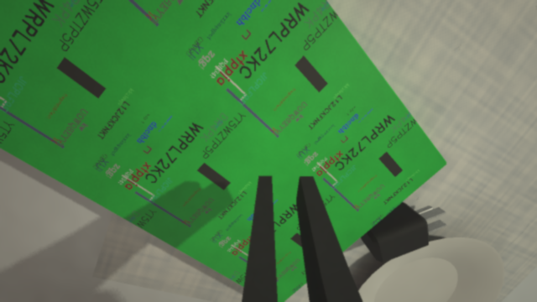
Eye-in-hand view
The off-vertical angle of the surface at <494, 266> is 71 degrees.
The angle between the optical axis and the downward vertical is 21 degrees.
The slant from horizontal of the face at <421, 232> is 1 degree.
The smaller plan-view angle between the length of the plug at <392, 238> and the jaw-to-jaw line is 21 degrees.
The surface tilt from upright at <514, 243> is 90 degrees.
